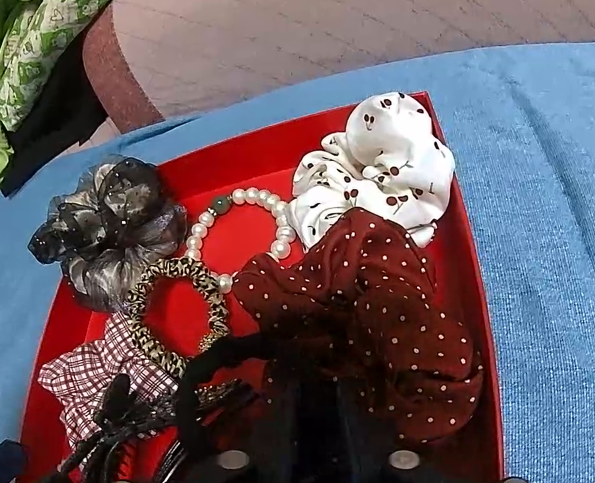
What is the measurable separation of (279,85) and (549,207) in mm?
277

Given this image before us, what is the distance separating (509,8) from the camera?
0.245 metres

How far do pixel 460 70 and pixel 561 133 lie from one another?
0.351 ft

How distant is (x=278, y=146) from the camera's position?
0.695 feet

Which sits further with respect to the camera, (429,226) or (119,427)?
(429,226)

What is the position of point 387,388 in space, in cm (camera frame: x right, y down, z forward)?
(2.8, 4.5, 10.5)

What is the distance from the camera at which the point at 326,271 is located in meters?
0.136

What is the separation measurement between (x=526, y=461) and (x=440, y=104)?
214mm

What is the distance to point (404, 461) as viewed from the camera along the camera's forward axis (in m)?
0.068

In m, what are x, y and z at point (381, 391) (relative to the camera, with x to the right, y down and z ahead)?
(0.027, 0.047, 0.107)

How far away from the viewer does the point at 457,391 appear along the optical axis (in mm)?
96

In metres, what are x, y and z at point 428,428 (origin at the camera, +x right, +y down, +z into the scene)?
(0.041, 0.057, 0.099)

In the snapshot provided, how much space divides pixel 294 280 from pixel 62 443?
0.596 ft

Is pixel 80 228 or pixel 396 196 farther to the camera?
pixel 80 228

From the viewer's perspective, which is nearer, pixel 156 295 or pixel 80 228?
pixel 80 228

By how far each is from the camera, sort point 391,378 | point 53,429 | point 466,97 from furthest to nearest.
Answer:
point 466,97
point 53,429
point 391,378

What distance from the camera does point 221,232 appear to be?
0.216 metres

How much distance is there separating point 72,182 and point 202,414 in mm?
367

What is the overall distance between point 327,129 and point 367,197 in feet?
0.249

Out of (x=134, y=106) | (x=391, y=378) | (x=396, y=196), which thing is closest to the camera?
(x=391, y=378)

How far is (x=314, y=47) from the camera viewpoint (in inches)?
12.33

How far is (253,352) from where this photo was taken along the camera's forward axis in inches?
4.83

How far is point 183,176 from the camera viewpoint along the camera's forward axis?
0.234 metres
